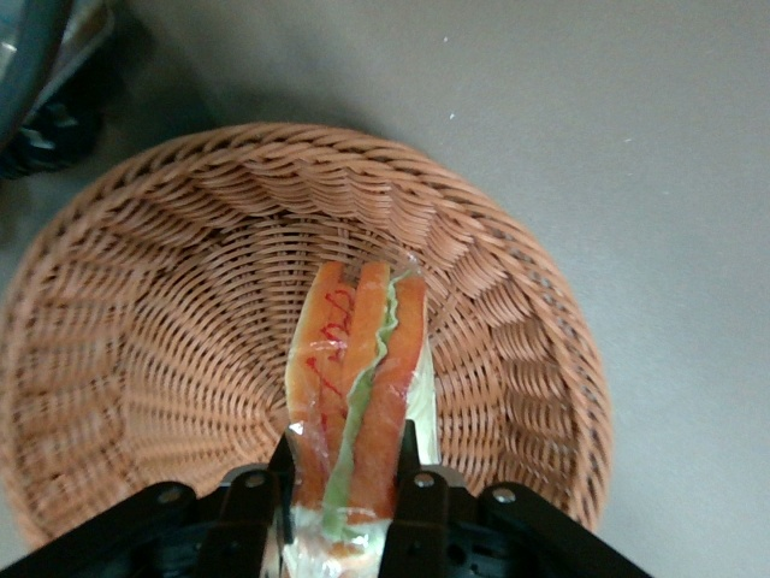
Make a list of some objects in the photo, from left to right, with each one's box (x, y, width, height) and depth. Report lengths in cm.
- brown wicker basket: [0, 124, 611, 421], 25.5 cm
- black plastic object: [0, 94, 102, 85], 22.4 cm

